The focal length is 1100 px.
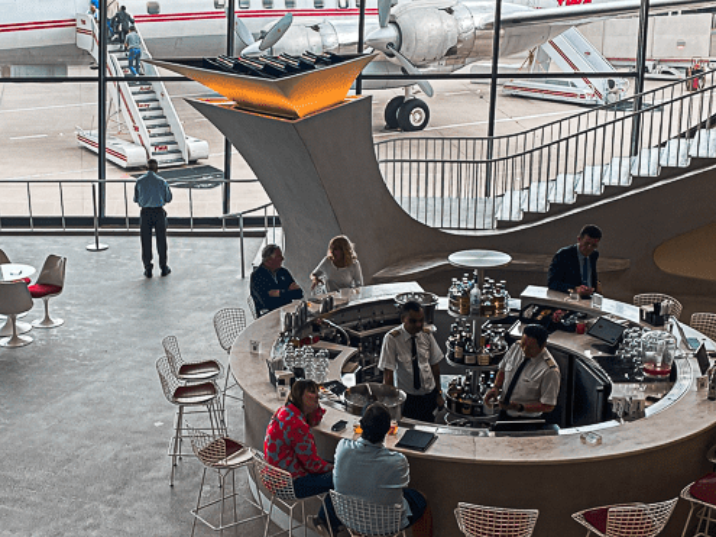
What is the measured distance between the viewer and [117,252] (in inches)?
563

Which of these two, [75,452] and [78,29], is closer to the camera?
[75,452]

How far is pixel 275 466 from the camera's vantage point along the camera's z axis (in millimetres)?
6809

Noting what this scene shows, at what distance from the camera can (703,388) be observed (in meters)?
7.68

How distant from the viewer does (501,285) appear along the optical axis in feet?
30.8

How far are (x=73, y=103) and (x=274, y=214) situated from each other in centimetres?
329

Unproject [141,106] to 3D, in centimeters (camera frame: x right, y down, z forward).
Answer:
(-313, -233, 1567)

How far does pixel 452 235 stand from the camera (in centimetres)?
1218

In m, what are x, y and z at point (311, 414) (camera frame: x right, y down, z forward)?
(-0.30, 0.92, 6.94)

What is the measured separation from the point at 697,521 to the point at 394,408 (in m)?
2.10

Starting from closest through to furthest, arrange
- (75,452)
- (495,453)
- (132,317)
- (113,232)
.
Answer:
1. (495,453)
2. (75,452)
3. (132,317)
4. (113,232)

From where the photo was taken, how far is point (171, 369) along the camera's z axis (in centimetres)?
839

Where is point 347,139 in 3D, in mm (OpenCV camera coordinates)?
(-101, -1181, 10171)

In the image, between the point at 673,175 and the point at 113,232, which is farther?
the point at 113,232

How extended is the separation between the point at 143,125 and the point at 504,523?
35.3ft

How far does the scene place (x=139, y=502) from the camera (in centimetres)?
786

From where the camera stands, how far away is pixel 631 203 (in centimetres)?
1241

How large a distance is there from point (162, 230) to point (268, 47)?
3.22 metres

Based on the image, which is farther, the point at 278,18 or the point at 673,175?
the point at 278,18

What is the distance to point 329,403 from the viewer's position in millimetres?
7472

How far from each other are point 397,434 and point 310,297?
8.98 feet

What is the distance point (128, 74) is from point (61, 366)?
6.22 metres

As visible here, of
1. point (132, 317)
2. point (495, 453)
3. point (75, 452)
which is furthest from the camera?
point (132, 317)
